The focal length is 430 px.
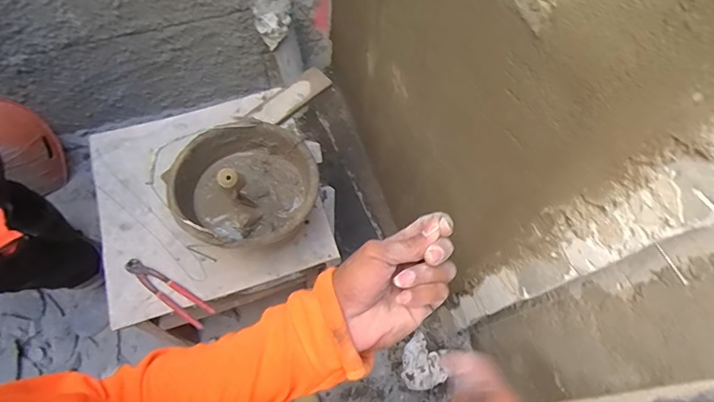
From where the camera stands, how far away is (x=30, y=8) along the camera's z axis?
109.1 centimetres

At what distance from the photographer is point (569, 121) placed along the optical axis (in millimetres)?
536

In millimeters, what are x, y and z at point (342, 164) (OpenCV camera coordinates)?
(-57, -144, 1675)

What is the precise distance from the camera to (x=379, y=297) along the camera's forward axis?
358 millimetres

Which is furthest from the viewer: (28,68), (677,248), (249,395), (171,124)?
(28,68)

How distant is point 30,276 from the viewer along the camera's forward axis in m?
0.942

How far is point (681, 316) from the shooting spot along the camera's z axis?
1.867 feet

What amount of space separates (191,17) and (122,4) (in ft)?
0.626

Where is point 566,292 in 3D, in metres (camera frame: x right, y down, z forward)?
(0.395, 0.173, 0.802)

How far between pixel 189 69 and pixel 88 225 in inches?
25.88

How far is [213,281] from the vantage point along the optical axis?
0.935m

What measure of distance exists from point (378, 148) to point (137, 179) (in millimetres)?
673

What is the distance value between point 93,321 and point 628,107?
5.052 ft

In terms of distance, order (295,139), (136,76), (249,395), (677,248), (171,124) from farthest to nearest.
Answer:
(136,76), (171,124), (295,139), (677,248), (249,395)

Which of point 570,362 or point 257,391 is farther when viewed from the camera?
point 570,362

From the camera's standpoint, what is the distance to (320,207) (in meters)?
1.033

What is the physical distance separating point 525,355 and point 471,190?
17.77 inches

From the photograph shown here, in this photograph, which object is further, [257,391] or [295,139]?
[295,139]

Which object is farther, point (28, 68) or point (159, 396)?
point (28, 68)

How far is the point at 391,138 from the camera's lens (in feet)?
4.094

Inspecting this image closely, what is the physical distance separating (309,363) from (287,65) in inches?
50.43

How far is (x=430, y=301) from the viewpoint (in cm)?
34.8

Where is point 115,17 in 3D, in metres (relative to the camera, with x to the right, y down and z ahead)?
(-0.689, -0.524, 1.214)
